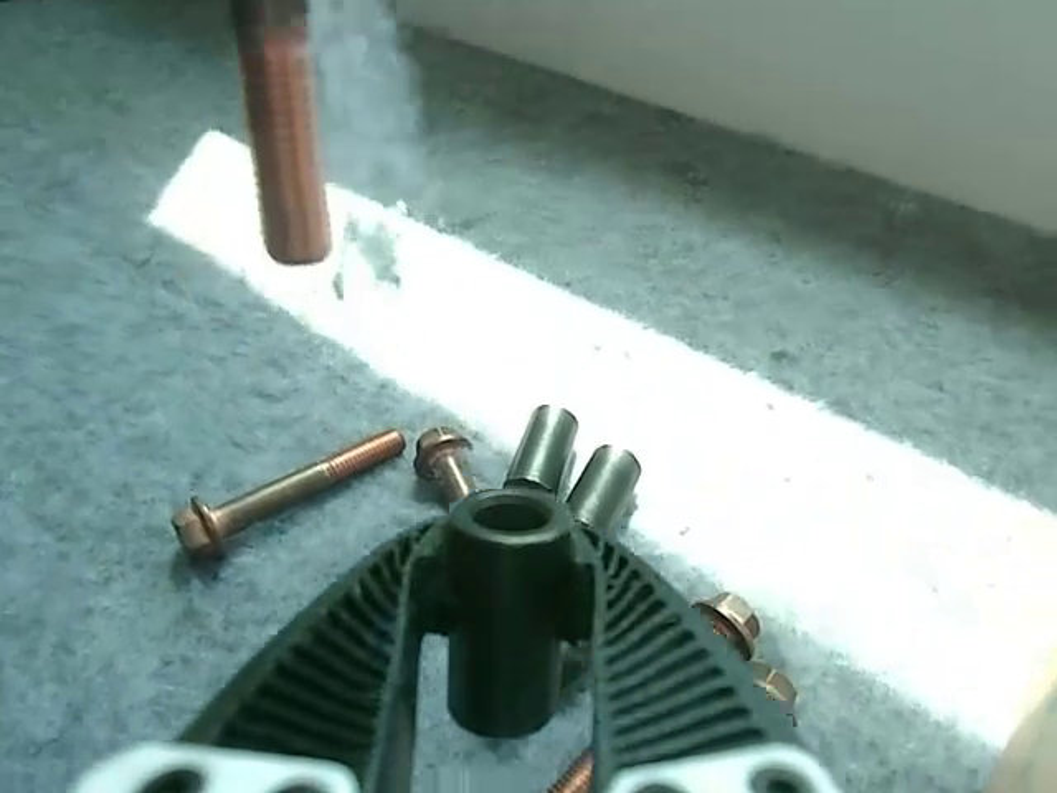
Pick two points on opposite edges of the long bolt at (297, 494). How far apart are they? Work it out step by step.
Physical span ≈ 6.1 cm
Edges: (178, 536), (370, 470)
Span in pixels = sqrt((370 - 178)^2 + (536 - 470)^2) = 203 px
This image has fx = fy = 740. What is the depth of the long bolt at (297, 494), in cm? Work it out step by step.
Depth = focal length * physical span / span in pixels = 740 * 6.1 / 203 = 22.2 cm
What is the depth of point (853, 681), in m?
0.209
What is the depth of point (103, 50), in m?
0.482
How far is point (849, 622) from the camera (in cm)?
22.2
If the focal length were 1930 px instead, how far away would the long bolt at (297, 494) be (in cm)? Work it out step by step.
Depth = focal length * physical span / span in pixels = 1930 * 6.1 / 203 = 58.0 cm
